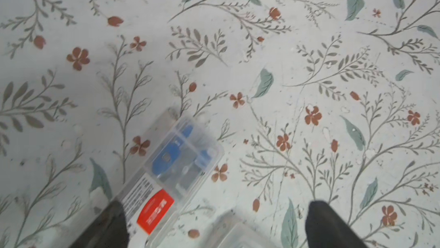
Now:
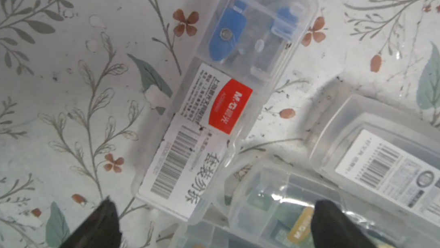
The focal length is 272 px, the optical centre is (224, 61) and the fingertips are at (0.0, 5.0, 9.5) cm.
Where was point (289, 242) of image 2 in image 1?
out of view
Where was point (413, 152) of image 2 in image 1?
out of view
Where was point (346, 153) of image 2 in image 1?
out of view
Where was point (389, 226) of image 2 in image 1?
out of view
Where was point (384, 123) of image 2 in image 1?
[257, 247]
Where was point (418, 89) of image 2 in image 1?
[281, 231]
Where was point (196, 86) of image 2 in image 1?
[136, 189]
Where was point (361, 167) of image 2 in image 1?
out of view
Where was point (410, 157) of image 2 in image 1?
out of view
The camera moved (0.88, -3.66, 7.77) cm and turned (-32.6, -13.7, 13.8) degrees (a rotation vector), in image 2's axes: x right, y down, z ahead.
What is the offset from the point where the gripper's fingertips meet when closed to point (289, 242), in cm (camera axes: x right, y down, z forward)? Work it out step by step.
Match in image 1: out of view, so can't triangulate
Depth ≈ 14.5 cm
Right of the camera ≈ 3.5 cm
Down from the camera ≈ 9.1 cm
Offset = (right, down, depth) − fingertips = (3.5, 9.1, 14.5) − (0.0, 5.0, 9.5) = (3.5, 4.1, 5.0) cm
Between the fingers? no
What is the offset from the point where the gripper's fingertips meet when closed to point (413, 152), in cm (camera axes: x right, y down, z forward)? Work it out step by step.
Match in image 1: out of view, so can't triangulate
Depth ≈ 12.8 cm
Right of the camera ≈ 9.0 cm
Down from the camera ≈ 4.0 cm
Offset = (right, down, depth) − fingertips = (9.0, 4.0, 12.8) − (0.0, 5.0, 9.5) = (9.0, -1.0, 3.3) cm
Between the fingers? no
